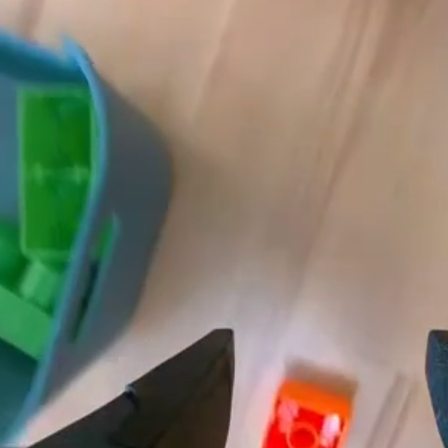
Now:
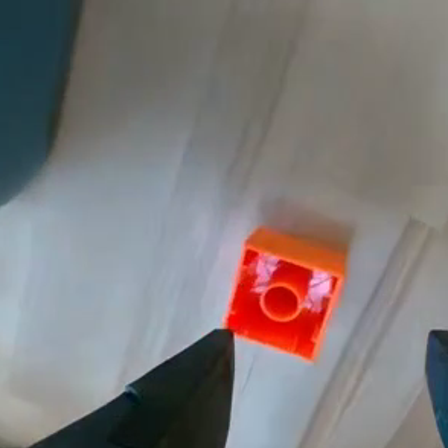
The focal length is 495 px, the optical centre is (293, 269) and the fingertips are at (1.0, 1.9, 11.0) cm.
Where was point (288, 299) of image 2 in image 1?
[308, 437]
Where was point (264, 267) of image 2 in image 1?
[288, 413]
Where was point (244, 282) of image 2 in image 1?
[274, 424]
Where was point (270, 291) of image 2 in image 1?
[293, 431]
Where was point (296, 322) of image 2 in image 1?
out of view
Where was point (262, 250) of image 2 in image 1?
[287, 399]
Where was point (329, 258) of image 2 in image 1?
[338, 404]
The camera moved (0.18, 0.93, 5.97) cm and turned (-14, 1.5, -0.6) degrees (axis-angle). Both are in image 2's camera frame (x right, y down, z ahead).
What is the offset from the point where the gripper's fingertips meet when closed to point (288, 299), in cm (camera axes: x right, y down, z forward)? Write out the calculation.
Match in image 1: (308, 437)
Lens distortion: small, but the shift is too small to rely on once the turn is undone
Depth by eye ≈ 15.7 cm
Right of the camera = (x - centre x) · depth / focal length = (288 - 293) · 15.7 / 495 = -0.2 cm
Down from the camera = (y - centre y) · depth / focal length = (299 - 269) · 15.7 / 495 = 1.0 cm
Offset = (right, down, depth) - fingertips = (-0.2, 1.0, 15.7) - (1.0, 1.9, 11.0) = (-1.2, -0.9, 4.7) cm
Between the fingers? no
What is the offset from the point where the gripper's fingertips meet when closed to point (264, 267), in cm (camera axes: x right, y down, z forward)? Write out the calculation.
Match in image 1: (288, 413)
Lens distortion: small
Without the rotation = (288, 413) rotated by (14, -1.5, 0.6) degrees = (275, 288)
Shift in y = 288 - 267 = 21 px
Pixels from centre = 288 - 269 = 19 px
Depth = (focal length · move down - pixels from centre · move ahead) / shift = (495 · 0.93 - 19 · 5.97) / 21 = (460.35 - 113.43) / 21 = 346.92 / 21 = 16.5 cm
Right of the camera = (x - centre x) · depth / focal length = (264 - 293) · 16.5 / 495 = -1.0 cm
Down from the camera = (y - centre y) · depth / focal length = (267 - 269) · 16.5 / 495 = -0.1 cm
Offset = (right, down, depth) - fingertips = (-1.0, -0.1, 16.5) - (1.0, 1.9, 11.0) = (-2.0, -2.0, 5.5) cm
Between the fingers? no
